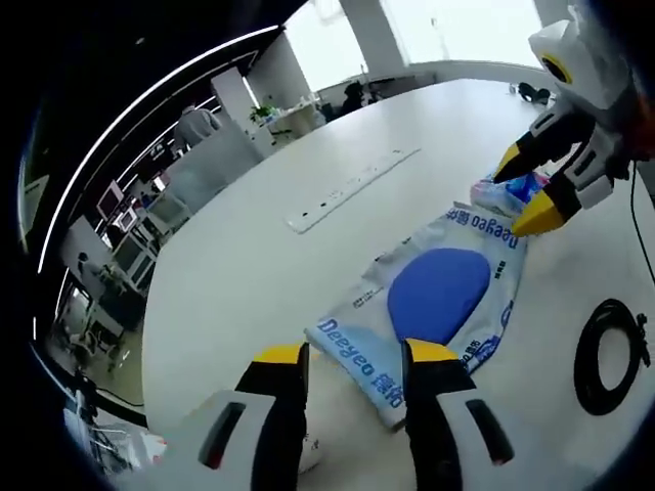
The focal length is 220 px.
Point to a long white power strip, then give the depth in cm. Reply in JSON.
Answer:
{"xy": [347, 189], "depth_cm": 35.9}

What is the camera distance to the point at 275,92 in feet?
13.350

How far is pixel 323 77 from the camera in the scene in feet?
9.475

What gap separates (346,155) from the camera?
0.472m

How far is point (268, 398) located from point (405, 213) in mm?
254

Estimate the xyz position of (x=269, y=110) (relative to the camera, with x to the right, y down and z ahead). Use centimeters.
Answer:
(-116.0, -209.8, 258.3)

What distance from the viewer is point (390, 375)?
139 mm

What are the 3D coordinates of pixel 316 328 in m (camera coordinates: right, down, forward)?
(-0.025, 0.063, 0.167)

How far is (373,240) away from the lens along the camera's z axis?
256 millimetres

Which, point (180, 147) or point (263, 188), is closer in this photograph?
point (263, 188)

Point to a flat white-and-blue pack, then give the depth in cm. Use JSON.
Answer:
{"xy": [440, 297], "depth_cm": 16.6}

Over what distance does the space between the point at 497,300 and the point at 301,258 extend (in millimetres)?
231

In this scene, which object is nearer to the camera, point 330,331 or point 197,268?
point 330,331

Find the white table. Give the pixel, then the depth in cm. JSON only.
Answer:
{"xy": [246, 276], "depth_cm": 29.6}

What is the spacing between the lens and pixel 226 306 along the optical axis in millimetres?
267

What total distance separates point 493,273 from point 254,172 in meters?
0.758

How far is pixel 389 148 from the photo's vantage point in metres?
0.424

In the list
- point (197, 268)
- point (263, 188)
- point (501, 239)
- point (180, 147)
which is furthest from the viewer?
point (180, 147)

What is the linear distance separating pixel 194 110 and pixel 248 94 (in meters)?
3.420

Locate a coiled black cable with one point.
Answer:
(609, 353)

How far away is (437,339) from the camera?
0.475 ft
